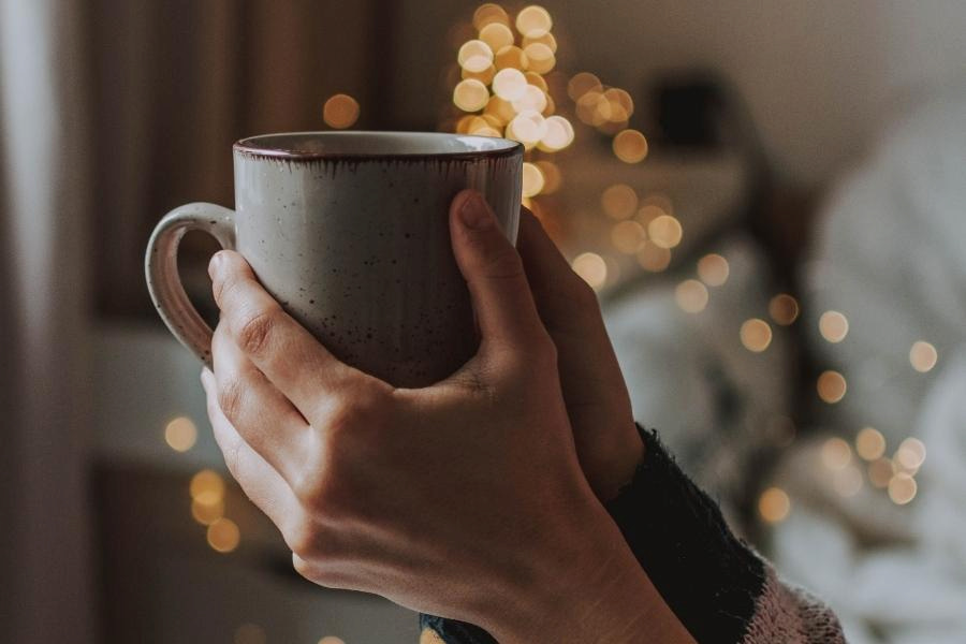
Operator: how long is the ceramic mug located at [351, 242] actually, not in the image
[meters] No need to be exact.
Robot: 0.11 m
Operator: Not the length, the width: how wide is the mug handle? [meters] No need to be exact.
Robot: 0.03 m
Operator: What's the range from the camera to the mug handle? [meters] No need to be exact.
Robot: 0.48 m
Operator: distance from camera to the ceramic mug located at [351, 242]? [meters] No need to be exact.
Robot: 0.43 m
